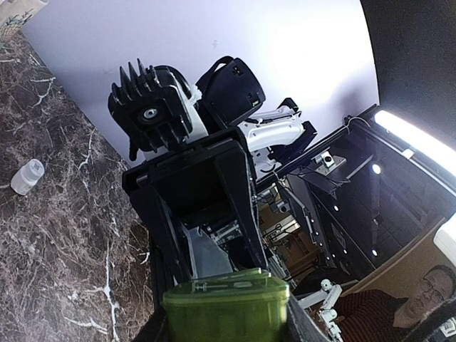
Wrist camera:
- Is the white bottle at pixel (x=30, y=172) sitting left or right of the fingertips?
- left
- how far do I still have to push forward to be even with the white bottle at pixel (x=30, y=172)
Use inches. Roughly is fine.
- 6 inches
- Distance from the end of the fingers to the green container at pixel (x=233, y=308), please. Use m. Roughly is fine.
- 0.03 metres
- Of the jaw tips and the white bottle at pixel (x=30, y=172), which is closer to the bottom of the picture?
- the jaw tips
